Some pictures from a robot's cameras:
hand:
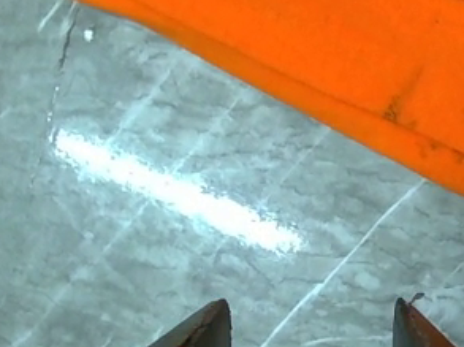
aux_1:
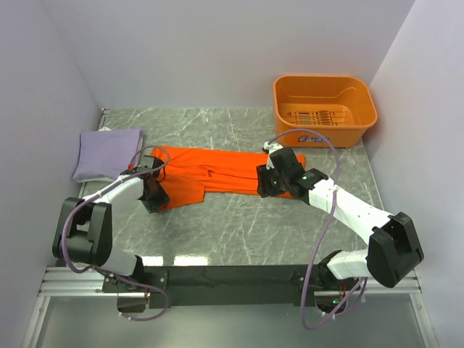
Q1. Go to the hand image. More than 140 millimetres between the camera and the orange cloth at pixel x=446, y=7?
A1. yes

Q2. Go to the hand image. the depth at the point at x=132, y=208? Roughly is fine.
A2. roughly 274 millimetres

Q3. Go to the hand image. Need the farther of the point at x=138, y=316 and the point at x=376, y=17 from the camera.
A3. the point at x=138, y=316

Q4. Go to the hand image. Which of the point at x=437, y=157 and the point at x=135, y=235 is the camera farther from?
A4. the point at x=135, y=235

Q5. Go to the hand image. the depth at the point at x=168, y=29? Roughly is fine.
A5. roughly 253 millimetres

